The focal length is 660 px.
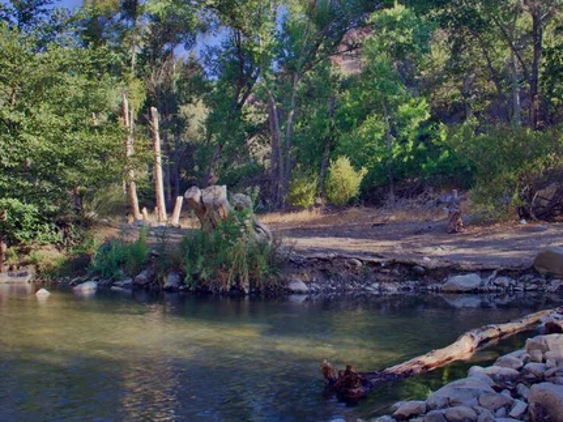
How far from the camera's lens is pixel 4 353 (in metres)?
8.93

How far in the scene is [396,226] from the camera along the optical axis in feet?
65.9

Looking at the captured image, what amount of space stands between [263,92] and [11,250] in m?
14.3

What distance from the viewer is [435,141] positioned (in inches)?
996

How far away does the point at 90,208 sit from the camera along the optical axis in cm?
1968

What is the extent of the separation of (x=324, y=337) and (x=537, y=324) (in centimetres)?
317

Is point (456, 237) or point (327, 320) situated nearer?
point (327, 320)

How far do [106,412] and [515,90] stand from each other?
26054 millimetres

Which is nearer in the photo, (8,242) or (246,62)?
(8,242)

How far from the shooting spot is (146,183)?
2173 cm

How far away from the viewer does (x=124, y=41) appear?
3010cm

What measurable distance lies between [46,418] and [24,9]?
14777mm

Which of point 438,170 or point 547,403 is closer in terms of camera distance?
point 547,403

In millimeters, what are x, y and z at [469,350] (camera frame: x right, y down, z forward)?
(2349, 1745, 8211)

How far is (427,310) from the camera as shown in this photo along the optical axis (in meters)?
11.7

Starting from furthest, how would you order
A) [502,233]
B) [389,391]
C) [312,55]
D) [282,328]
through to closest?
[312,55] > [502,233] > [282,328] > [389,391]

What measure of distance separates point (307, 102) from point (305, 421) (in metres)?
25.8

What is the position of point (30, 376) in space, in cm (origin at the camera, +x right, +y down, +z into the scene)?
(-287, 190, 777)

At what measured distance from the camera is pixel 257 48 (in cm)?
2732

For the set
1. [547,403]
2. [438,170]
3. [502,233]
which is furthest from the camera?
[438,170]

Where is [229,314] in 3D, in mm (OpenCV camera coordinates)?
(-927, 1838, 11902)

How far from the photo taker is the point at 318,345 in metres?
9.16

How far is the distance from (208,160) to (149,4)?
9724 mm
